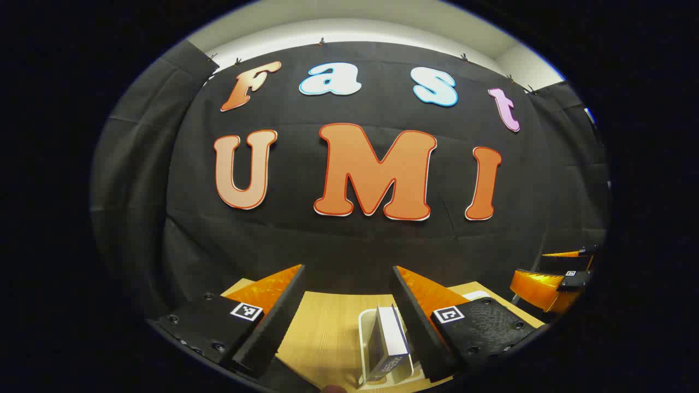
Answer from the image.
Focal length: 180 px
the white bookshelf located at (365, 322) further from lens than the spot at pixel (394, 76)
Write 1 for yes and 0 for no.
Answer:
0
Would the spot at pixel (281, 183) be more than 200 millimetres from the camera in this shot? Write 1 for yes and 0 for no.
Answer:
1
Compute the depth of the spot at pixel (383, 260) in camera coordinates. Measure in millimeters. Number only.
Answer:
587
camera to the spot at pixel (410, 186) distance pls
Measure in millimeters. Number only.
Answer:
526
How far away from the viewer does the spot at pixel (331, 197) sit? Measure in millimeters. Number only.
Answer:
539
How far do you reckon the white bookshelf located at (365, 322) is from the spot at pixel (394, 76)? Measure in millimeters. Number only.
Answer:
893
